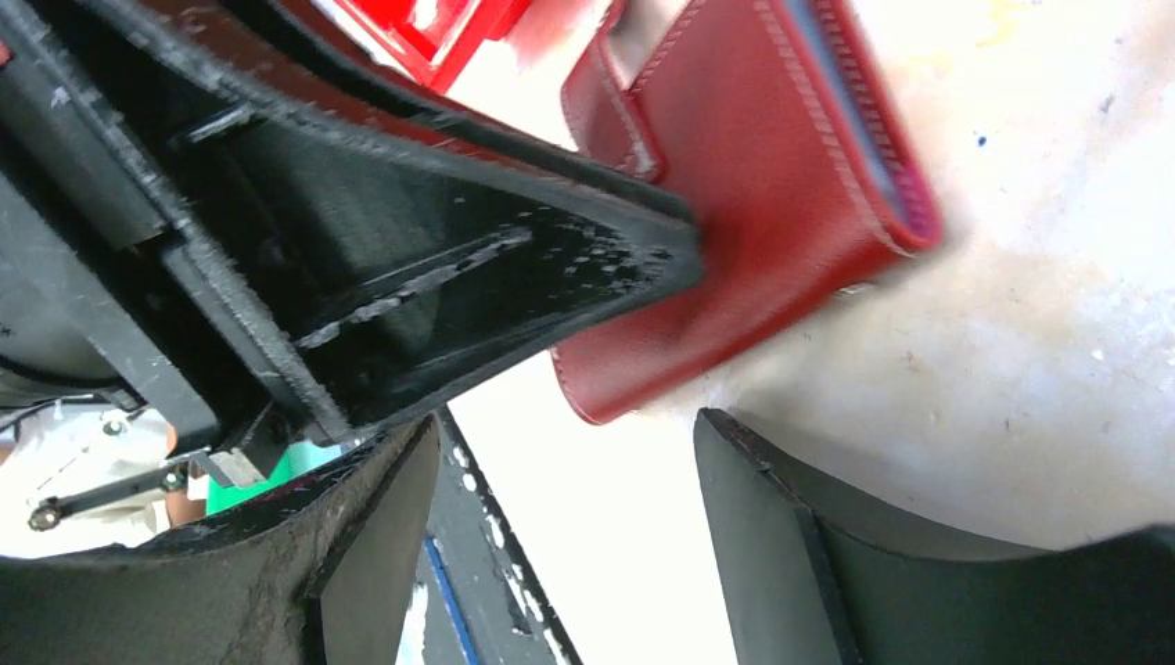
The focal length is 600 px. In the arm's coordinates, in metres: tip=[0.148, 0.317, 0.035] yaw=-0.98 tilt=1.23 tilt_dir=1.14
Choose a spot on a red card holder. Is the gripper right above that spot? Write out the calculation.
Red card holder: at (753, 118)
Going straight down, the gripper lands at: (572, 418)
Gap right in the picture ≈ 0.047 m
Gap up in the picture ≈ 0.063 m
Picture right, in the arm's axes = (cos(yaw), sin(yaw)) = (cos(-0.98), sin(-0.98)) = (0.557, -0.830)
Picture up, in the arm's axes = (-sin(yaw), cos(yaw)) = (0.830, 0.557)
Move = gap right · picture right + gap up · picture up = 0.047 · (0.557, -0.830) + 0.063 · (0.830, 0.557) = (0.078, -0.004) m
Target = tip + move = (0.148, 0.317) + (0.078, -0.004) = (0.226, 0.313) m
Length of the move = √(0.078² + (-0.004)²) = 0.078 m
Lined up (within 0.02 m)? 0.078 ≥ 0.02, so no
